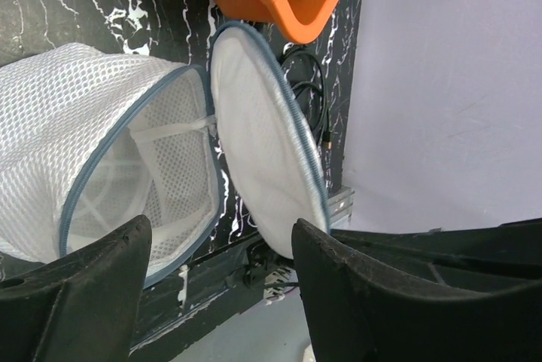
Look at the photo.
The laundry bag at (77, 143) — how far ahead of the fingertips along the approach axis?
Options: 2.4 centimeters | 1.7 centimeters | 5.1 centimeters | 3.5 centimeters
3.5 centimeters
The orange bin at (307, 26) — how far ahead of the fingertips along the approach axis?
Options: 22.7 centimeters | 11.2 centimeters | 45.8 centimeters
22.7 centimeters
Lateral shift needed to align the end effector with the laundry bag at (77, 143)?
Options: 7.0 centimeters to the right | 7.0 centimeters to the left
7.0 centimeters to the left
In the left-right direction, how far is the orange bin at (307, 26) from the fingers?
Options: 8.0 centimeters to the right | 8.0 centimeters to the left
8.0 centimeters to the right
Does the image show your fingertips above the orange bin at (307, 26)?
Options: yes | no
no
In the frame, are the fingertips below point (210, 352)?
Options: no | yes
no
